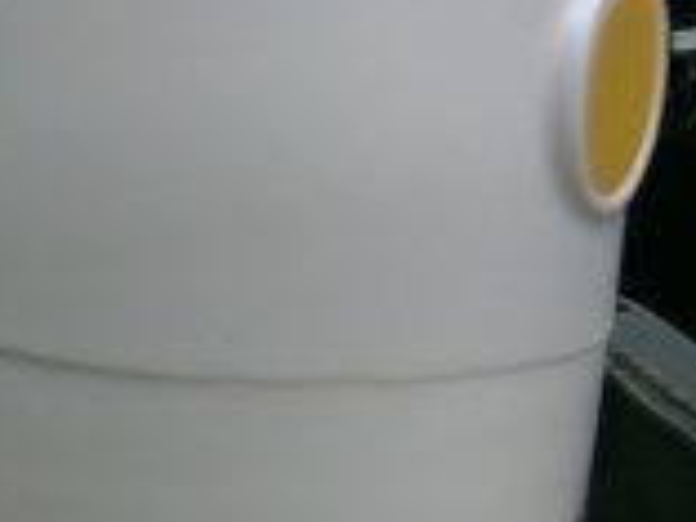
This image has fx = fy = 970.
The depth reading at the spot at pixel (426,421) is 63 mm.
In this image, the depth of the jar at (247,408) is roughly 59 mm.
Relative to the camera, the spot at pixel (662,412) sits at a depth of 80 mm.
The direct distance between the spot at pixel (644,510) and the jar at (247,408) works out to 38 mm.
